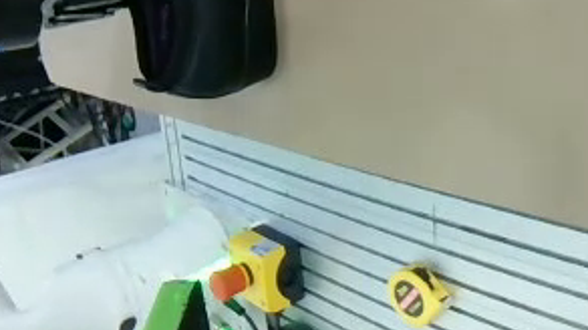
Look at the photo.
- need width of the yellow tape measure at (419, 292)
I need it in cm.
= 6.1
- Looking at this photo, what's the depth of the yellow tape measure at (419, 292) (cm)?
= 67.9
